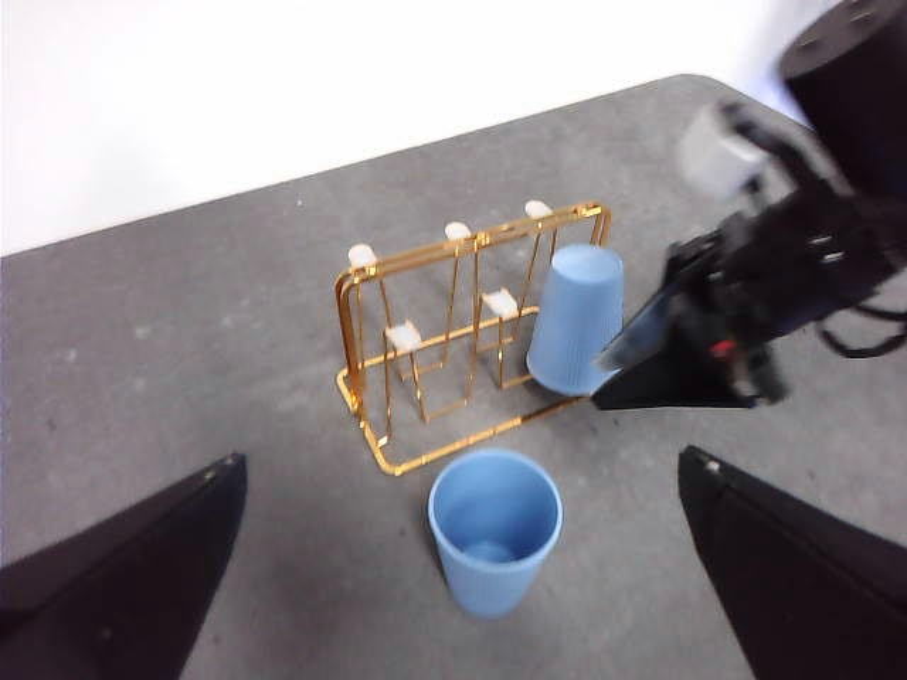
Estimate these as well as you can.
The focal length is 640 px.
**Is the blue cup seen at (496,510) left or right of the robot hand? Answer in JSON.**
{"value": "right"}

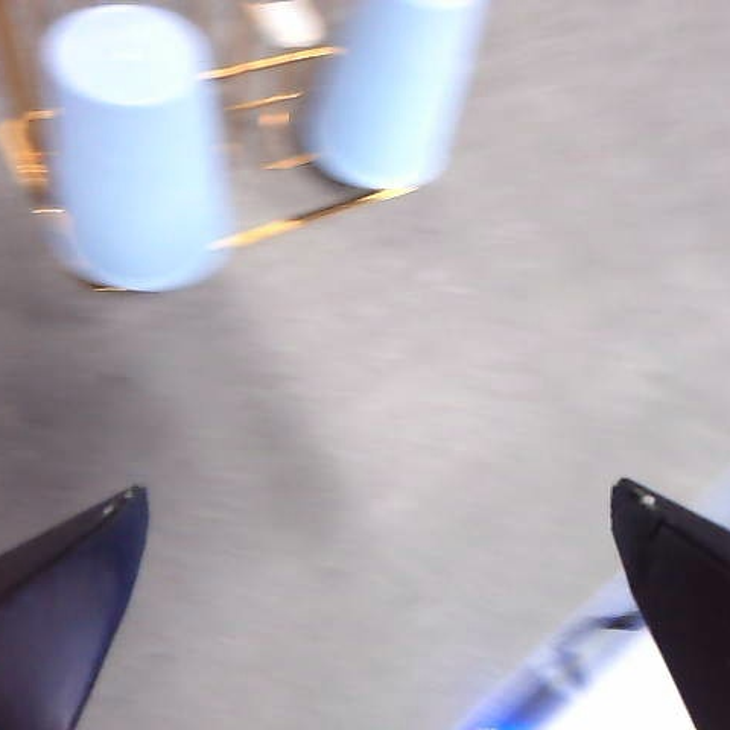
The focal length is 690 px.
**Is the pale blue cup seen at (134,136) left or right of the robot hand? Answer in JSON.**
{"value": "left"}

